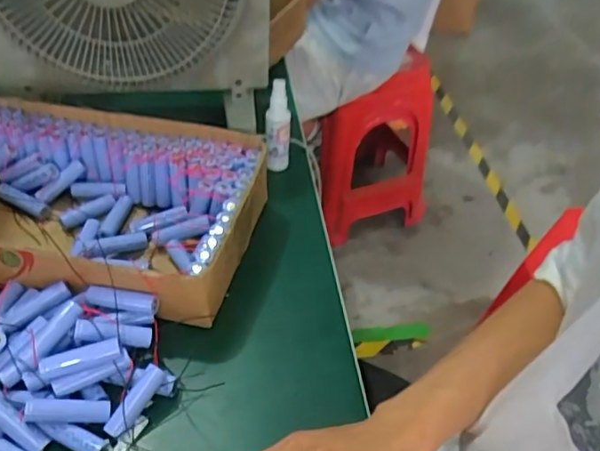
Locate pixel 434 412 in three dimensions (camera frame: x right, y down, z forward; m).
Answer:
(0.102, 0.142, 0.402)

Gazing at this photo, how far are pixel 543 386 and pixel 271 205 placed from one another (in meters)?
0.39

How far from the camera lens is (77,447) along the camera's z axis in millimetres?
409

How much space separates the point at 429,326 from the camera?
1.48 metres

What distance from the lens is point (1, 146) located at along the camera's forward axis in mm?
632

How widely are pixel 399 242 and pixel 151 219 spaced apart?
127.1 centimetres

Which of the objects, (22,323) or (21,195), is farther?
(21,195)

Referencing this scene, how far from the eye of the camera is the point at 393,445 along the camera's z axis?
14.73 inches

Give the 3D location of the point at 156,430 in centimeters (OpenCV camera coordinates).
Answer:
(-12.2, 17.4, 43.8)

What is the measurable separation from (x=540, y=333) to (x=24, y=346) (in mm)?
426

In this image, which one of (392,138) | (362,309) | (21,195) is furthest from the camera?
(392,138)

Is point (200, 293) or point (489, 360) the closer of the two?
point (489, 360)

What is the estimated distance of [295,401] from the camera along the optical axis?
1.607 feet

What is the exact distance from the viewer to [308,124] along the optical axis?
5.185 ft

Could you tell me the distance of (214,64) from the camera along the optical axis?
2.446ft

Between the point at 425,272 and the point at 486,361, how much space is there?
127.8 centimetres

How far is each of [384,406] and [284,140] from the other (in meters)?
0.39

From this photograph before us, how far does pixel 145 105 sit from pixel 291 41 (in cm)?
34.1

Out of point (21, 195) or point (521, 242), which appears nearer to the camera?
point (21, 195)

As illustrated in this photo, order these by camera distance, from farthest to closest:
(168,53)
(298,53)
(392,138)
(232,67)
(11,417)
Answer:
(392,138) > (298,53) > (232,67) > (168,53) > (11,417)

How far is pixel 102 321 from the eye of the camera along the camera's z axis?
470 mm

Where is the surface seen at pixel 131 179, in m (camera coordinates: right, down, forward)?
(-0.190, -0.051, 0.611)

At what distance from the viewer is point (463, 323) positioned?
1.48 metres
